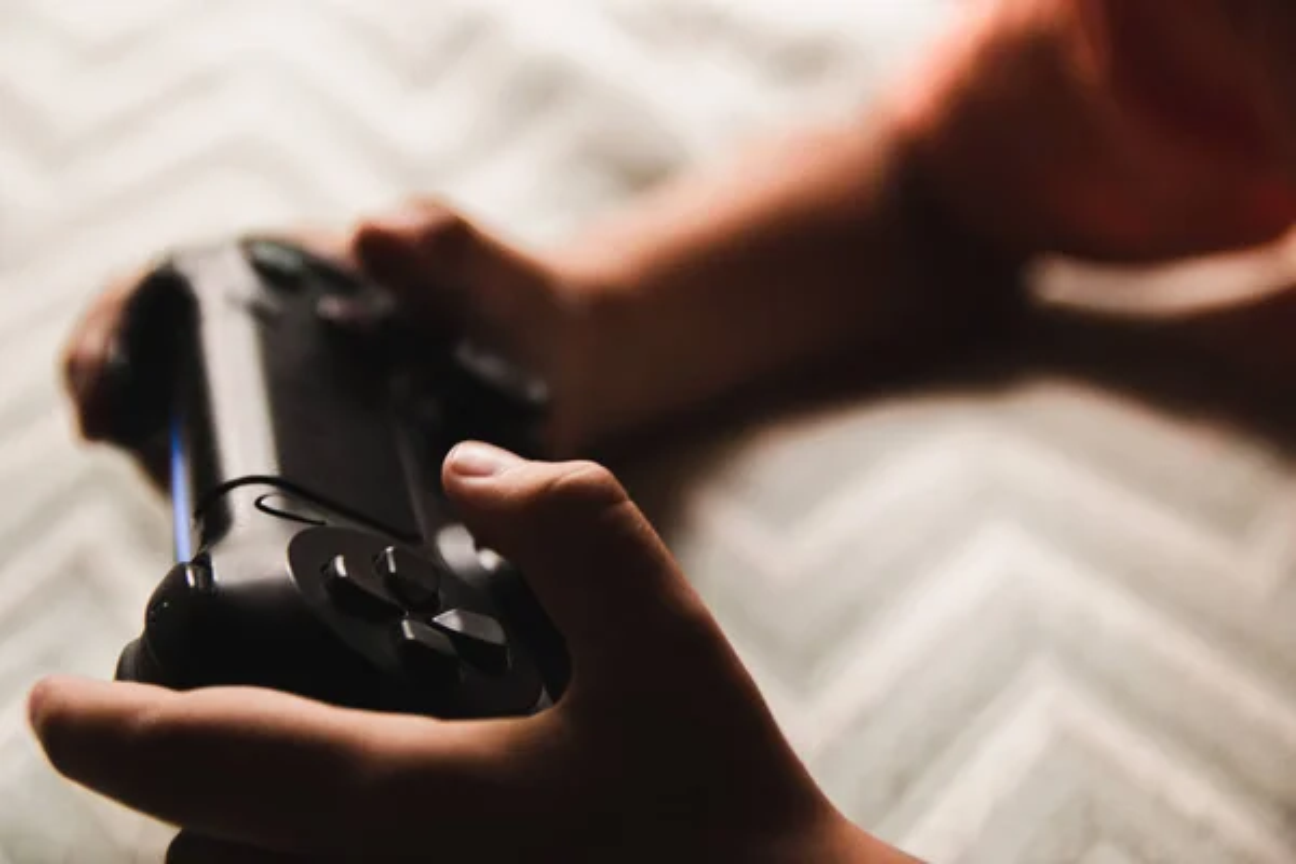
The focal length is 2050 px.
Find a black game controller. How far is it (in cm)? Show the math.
Position in the image: (325, 491)
Edges: (182, 253), (454, 716)
Size in the image = sqrt((454 - 182)^2 + (716 - 253)^2) = 537 px
Actual size: about 9.0 cm
Distance = focal length * actual size / size in the image = 2050 * 9.0 / 537 = 34.4 cm
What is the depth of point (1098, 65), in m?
0.461
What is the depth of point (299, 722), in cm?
30.4
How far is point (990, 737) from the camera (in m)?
0.384
